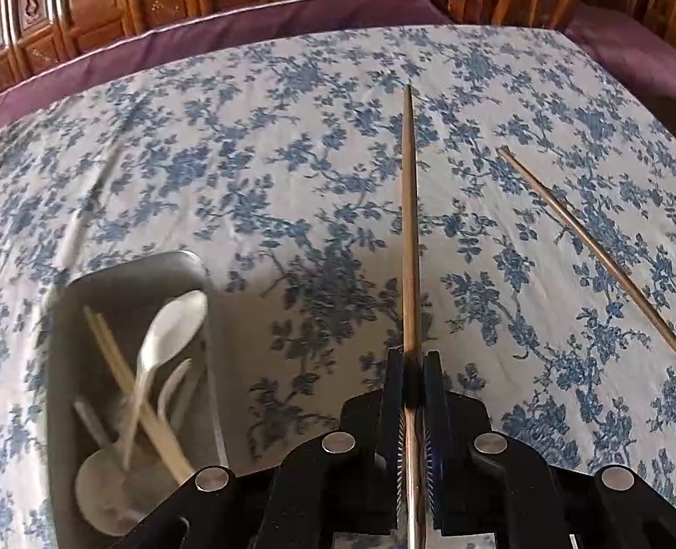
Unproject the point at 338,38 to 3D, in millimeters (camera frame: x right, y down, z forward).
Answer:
(-11, -344, 531)

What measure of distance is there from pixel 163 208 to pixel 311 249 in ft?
0.51

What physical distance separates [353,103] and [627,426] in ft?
1.32

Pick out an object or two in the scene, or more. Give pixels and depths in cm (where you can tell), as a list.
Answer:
- tray (149, 269): 25.5 cm
- blue floral tablecloth (295, 182): 35.5 cm
- brown chopstick (410, 235)

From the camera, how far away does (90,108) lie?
0.50 m

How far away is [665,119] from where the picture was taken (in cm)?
73.5

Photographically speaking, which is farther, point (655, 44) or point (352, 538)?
point (655, 44)

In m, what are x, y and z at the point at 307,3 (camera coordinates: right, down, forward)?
(-0.113, -0.716, 0.920)

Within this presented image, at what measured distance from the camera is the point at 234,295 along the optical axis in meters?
0.29

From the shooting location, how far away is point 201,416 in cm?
24.2

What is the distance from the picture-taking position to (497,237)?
30.2cm

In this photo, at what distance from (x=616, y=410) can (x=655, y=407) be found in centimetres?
3.4

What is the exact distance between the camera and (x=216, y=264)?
1.020 feet

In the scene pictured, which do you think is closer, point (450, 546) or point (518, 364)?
point (450, 546)

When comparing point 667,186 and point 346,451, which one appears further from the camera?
point 667,186

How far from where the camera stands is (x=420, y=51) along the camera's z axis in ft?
1.62

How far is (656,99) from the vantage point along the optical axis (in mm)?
686

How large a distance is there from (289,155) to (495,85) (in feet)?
0.89
